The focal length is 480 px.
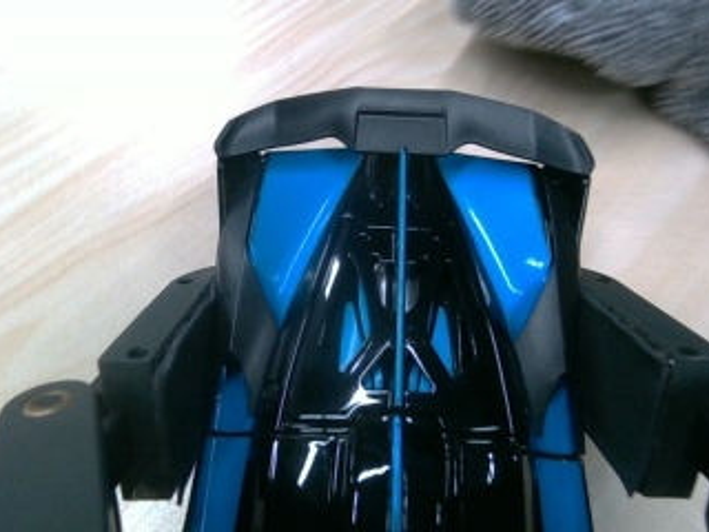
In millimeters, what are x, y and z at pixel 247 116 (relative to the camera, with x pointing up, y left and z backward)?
(27, 20, -88)

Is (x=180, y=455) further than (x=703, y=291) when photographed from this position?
No

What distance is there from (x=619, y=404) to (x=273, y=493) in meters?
0.052

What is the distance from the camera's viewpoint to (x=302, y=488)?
2.68 inches

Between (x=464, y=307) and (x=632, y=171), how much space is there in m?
0.087

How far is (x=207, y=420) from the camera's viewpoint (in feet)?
0.253

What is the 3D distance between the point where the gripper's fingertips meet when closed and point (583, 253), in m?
0.053

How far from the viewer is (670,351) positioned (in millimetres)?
63

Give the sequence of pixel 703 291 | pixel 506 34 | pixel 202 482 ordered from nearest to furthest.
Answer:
pixel 202 482, pixel 703 291, pixel 506 34

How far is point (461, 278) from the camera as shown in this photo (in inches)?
3.10

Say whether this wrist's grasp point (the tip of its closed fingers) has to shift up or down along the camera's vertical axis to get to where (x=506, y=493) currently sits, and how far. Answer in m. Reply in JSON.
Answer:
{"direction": "down", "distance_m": 0.025}

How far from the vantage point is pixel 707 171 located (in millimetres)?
133

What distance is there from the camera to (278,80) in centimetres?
14.8

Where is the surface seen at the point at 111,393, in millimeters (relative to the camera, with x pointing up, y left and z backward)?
(-17, 32, -63)

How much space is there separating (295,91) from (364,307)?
93 millimetres

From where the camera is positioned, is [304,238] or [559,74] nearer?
[304,238]

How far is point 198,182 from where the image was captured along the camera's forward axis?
0.432 ft

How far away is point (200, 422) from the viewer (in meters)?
0.075

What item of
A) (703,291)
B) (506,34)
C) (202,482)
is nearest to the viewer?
(202,482)

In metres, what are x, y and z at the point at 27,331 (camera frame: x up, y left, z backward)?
(-0.016, 0.079, -0.113)

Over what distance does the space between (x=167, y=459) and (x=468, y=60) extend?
0.140 metres

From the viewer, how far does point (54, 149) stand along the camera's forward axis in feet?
0.449

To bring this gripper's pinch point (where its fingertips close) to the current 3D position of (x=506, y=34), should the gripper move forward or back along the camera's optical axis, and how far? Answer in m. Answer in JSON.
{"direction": "forward", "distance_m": 0.025}

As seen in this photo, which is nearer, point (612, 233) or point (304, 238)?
point (304, 238)

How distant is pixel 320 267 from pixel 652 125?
11.8 cm

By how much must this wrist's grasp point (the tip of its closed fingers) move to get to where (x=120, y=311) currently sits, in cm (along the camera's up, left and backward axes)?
(-0.4, 6.4, -0.2)

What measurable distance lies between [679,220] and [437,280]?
0.283 feet
